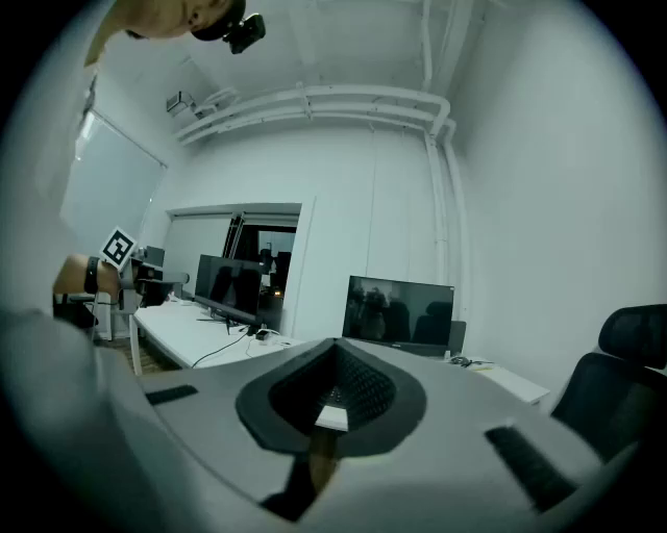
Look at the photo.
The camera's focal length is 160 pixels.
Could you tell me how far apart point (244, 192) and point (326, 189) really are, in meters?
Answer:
Just about 0.86 m.
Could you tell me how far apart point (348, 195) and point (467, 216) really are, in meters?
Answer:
Just about 0.99 m.
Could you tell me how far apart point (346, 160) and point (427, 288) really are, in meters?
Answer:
Just about 1.28 m.
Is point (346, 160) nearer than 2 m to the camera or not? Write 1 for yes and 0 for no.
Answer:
1
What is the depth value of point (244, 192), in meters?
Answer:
It's 1.39 m away.
